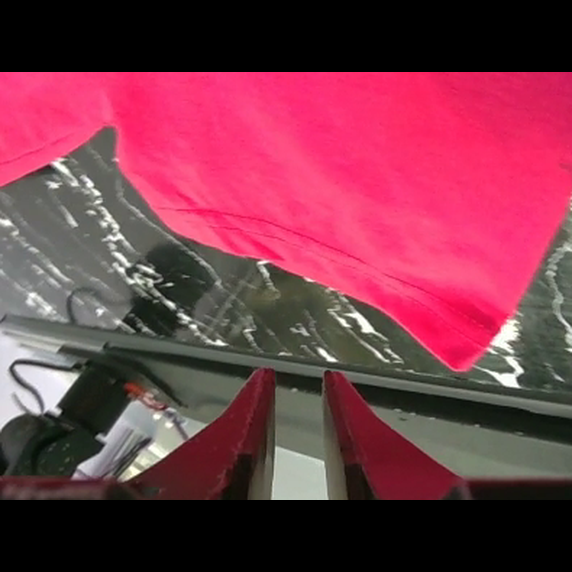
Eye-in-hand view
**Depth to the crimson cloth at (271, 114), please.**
6.9 inches

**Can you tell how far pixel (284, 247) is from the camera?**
9.2 inches

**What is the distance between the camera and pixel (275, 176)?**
8.1 inches

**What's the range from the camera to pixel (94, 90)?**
8.6 inches

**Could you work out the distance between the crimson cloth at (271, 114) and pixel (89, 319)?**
16.1 inches

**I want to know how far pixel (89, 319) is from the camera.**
20.9 inches

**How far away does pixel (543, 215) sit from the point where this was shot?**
6.2 inches

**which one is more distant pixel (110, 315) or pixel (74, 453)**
Pixel (74, 453)

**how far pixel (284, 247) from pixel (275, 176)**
1.5 inches

